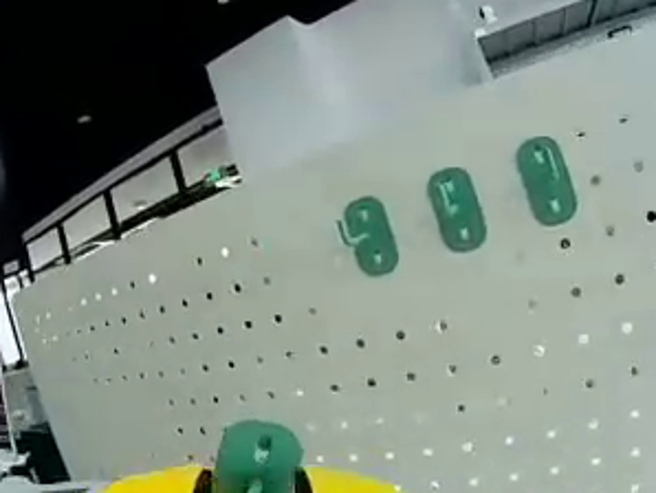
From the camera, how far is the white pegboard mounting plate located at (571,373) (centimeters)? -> 22.5 centimeters
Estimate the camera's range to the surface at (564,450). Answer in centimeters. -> 22.9 centimeters
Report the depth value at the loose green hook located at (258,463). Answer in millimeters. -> 123 millimeters
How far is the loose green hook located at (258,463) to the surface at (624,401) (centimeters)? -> 20.9 centimeters
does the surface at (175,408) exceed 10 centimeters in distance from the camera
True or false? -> true
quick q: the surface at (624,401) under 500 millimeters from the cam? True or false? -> true
